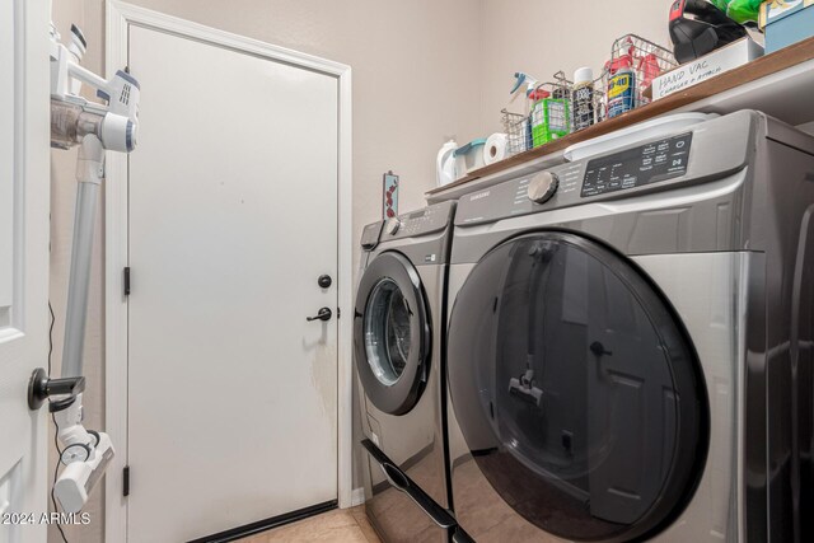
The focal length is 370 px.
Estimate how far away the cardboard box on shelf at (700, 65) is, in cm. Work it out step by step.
Edge pixels: (651, 93), (760, 44)
Real size ≈ 27.7 cm
Size in pixels = √((760 − 651)² + (93 − 44)²) = 120 px
Distance = focal length × real size ÷ size in pixels = 370 × 27.7 ÷ 120 = 85.4 cm
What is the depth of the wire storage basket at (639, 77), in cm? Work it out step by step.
Edge pixels: (627, 34), (627, 111)
Real size ≈ 24.3 cm
Size in pixels = 111 − 34 = 77 px
Distance = focal length × real size ÷ size in pixels = 370 × 24.3 ÷ 77 = 116.8 cm
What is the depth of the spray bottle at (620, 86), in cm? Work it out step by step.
Edge pixels: (620, 55), (620, 114)
Real size ≈ 16.9 cm
Size in pixels = 114 − 55 = 59 px
Distance = focal length × real size ÷ size in pixels = 370 × 16.9 ÷ 59 = 106.0 cm
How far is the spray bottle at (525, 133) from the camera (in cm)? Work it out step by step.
Edge pixels: (524, 72), (518, 151)
Real size ≈ 33.0 cm
Size in pixels = √((524 − 518)² + (151 − 72)²) = 79 px
Distance = focal length × real size ÷ size in pixels = 370 × 33.0 ÷ 79 = 154.6 cm
